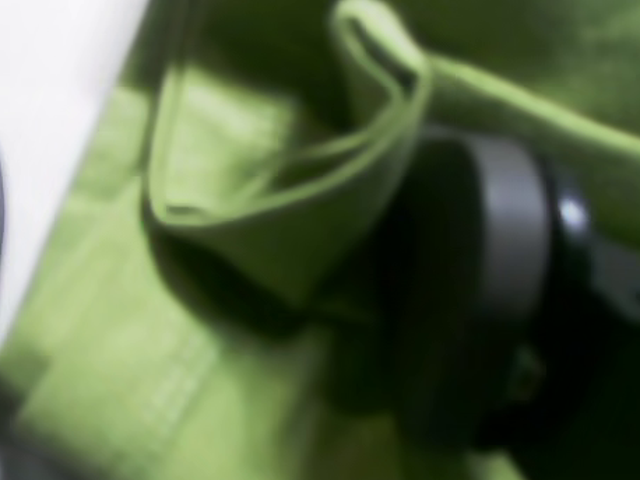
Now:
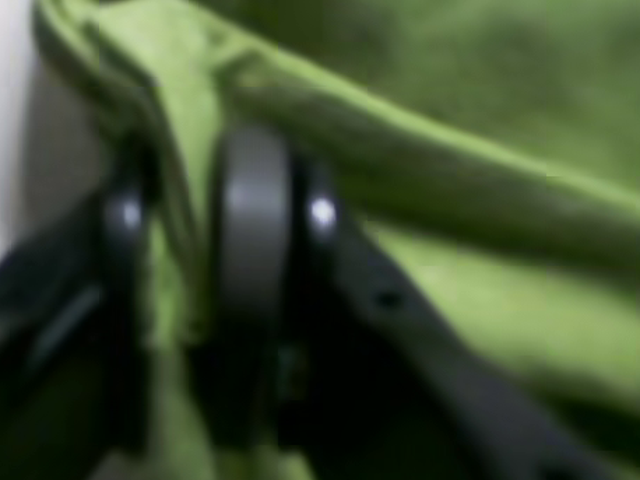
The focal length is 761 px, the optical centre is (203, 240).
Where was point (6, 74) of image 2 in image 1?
[114, 30]
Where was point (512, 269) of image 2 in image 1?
out of view
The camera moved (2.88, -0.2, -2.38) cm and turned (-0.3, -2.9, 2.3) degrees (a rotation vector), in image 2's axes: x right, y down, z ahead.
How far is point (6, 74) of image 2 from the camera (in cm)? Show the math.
Match in image 1: (114, 30)
Lens distortion: small
Corrected for the turn = (114, 30) rotated by (0.3, 2.9, -2.3) degrees = (144, 30)
Disparity in x = 144 - 6 = 138 px
Pixels from centre = 144 - 203 = -59 px
Depth = (focal length · move right - pixels from centre · move ahead) / disparity = (761 · 2.88 - (-59) · (-2.38)) / 138 = (2191.68 - 140.42) / 138 = 2051.26 / 138 = 14.9 cm
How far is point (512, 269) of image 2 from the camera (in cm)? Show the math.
Match in image 1: out of view, so can't triangulate
Estimated depth ≈ 13.2 cm
